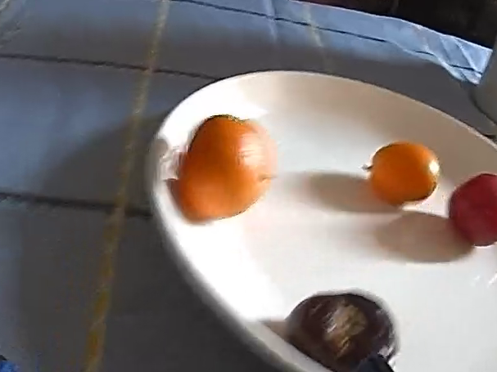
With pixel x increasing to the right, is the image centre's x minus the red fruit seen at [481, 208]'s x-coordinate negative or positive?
negative
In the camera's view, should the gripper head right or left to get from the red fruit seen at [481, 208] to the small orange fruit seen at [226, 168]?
left
